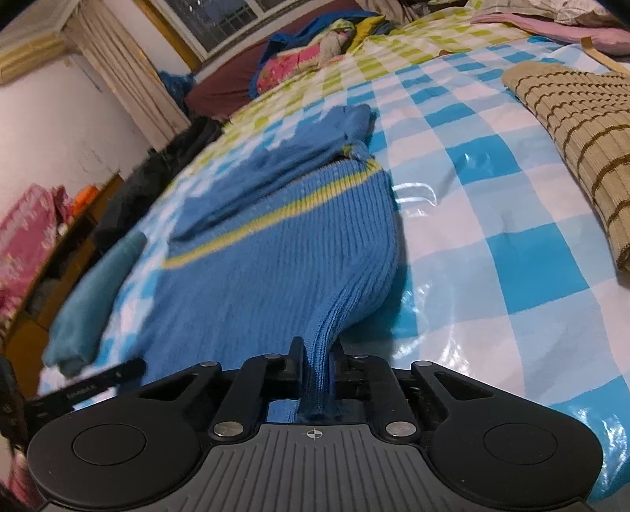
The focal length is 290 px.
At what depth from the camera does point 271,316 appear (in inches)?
8.61

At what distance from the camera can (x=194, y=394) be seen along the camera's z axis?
6.7cm

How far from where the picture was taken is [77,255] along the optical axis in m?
1.085

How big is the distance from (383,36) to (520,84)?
986mm

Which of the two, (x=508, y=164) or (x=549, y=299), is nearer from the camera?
(x=549, y=299)

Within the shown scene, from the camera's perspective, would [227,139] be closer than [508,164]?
No

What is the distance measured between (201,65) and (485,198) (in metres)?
2.632

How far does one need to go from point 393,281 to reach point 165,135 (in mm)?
2554

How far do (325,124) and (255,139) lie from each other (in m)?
0.290

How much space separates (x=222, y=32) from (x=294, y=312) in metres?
2.711

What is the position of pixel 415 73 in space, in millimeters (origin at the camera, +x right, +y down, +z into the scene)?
(193, -385, 448)

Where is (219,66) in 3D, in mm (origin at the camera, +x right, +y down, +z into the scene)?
(-796, -1693, 1886)

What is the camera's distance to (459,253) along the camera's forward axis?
0.172 metres

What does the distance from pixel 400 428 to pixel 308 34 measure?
2.118 meters

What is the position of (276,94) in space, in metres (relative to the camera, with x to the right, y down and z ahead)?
(-0.164, -0.737, 1.053)

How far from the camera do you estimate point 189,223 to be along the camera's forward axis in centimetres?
41.0

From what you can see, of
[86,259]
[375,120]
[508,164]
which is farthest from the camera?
[86,259]

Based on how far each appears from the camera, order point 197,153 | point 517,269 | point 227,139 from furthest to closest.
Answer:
point 197,153, point 227,139, point 517,269

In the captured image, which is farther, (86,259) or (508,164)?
(86,259)

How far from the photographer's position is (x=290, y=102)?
71.1 centimetres

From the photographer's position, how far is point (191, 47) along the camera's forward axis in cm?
184.3

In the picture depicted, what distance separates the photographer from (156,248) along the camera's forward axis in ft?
1.617

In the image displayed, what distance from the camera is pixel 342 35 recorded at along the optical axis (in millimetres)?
1319
